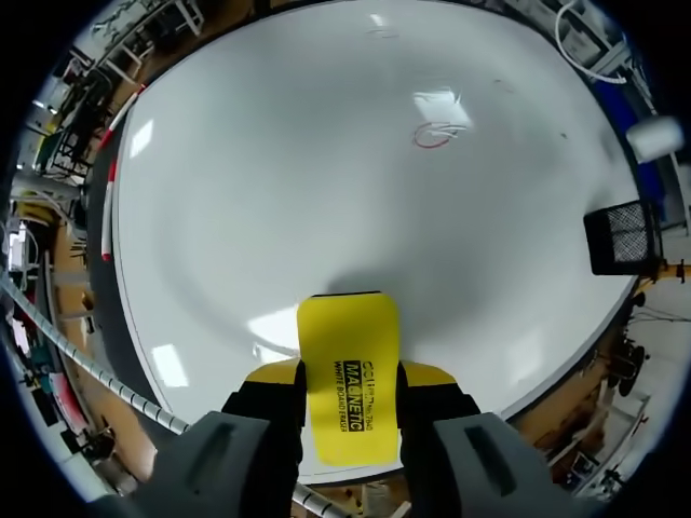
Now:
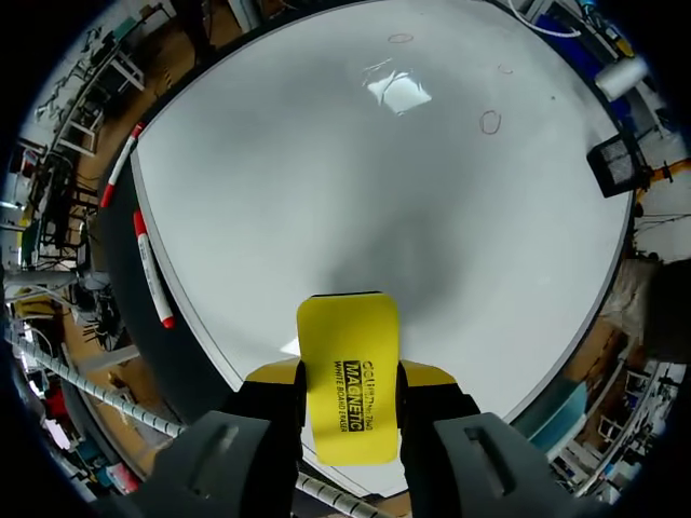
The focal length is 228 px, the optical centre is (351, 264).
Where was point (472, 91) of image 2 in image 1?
[431, 96]
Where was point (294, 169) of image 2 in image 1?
[202, 157]
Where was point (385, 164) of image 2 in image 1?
[269, 164]
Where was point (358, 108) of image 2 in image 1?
[278, 103]
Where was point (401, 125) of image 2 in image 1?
[307, 124]
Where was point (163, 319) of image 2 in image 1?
[103, 254]
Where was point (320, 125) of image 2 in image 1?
[238, 118]
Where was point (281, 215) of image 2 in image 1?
[180, 195]
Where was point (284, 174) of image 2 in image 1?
[195, 160]
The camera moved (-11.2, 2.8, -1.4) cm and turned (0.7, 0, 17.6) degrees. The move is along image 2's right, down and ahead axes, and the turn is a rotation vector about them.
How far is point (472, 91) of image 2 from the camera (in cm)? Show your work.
In image 1: (431, 96)
Lens distortion: too large to triangulate
Estimated depth ≈ 17.2 cm
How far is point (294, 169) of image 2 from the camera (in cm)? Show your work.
In image 1: (202, 157)
Lens distortion: too large to triangulate
Estimated depth ≈ 17.3 cm
